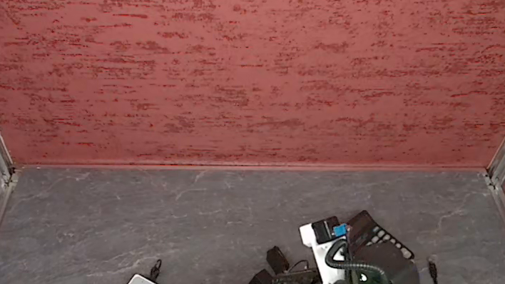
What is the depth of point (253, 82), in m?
1.080
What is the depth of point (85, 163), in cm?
127.3
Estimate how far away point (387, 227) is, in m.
1.135
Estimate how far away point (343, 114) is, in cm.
114.6
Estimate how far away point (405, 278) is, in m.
0.595
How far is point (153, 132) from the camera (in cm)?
118.4
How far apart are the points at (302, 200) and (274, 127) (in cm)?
17.7
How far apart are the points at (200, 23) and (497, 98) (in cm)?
66.4
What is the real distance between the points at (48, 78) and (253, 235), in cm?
54.4
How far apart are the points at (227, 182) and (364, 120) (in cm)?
34.1
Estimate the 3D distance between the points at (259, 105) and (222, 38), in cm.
17.8
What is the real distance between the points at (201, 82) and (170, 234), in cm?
32.9
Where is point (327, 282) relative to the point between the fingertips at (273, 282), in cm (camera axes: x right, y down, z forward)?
6.4, -1.1, -9.4
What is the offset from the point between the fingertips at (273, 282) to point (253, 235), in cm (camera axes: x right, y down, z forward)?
-1.5, -5.9, 33.2
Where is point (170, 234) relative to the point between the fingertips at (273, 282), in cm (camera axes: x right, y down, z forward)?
-19.5, -6.2, 33.2
